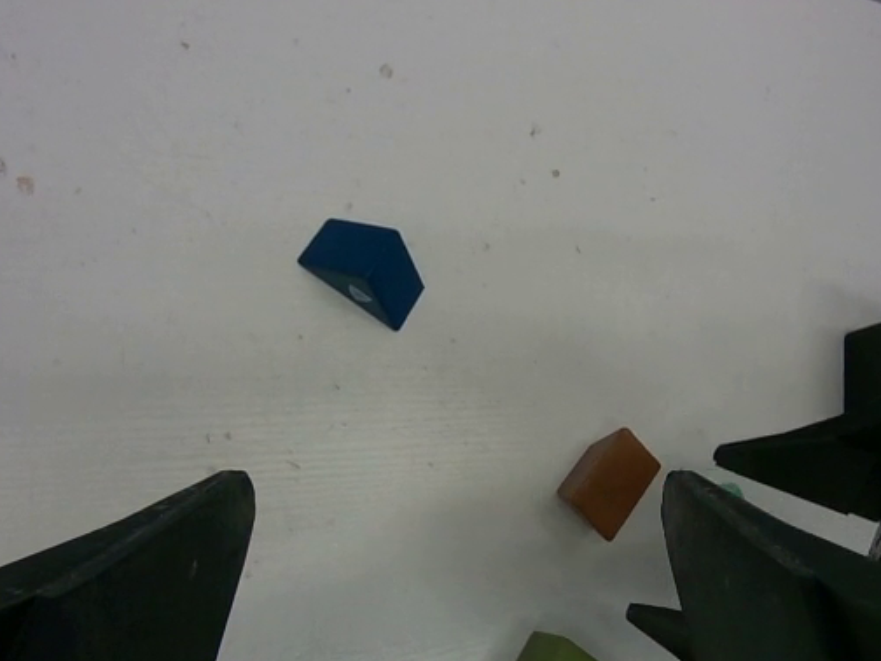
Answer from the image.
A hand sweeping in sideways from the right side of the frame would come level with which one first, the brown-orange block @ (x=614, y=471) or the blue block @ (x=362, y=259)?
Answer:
the brown-orange block
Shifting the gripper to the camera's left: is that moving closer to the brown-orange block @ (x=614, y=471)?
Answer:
no
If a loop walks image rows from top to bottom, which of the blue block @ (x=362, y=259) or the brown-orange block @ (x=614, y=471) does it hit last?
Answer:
the brown-orange block
